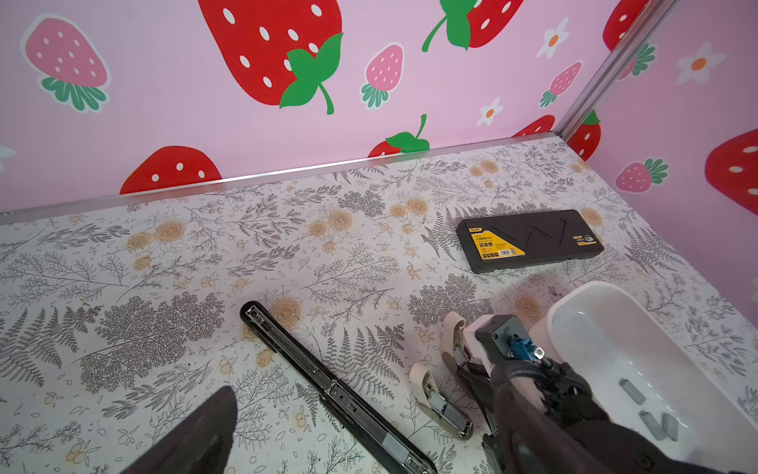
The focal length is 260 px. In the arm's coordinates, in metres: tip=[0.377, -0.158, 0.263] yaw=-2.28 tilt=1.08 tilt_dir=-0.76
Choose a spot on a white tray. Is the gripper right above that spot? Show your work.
White tray: at (582, 295)
Where the gripper would land: (344, 434)
Gap right in the image ≈ 0.332 m
Gap up in the image ≈ 0.151 m
Image right, in the arm's axes = (cos(yaw), sin(yaw)) = (cos(-2.28), sin(-2.28)) = (-0.651, -0.759)
Image up, in the arm's axes = (-sin(yaw), cos(yaw)) = (0.759, -0.651)
Move = gap right × image right + gap up × image up = 0.332 × (-0.651, -0.759) + 0.151 × (0.759, -0.651) = (-0.102, -0.350) m
New position = tip + move = (0.377, -0.158) + (-0.102, -0.350) = (0.275, -0.508) m
Length of the move = √((-0.102)² + (-0.350)²) = 0.365 m
Lined up (within 0.02 m)? 0.365 ≥ 0.02, so no
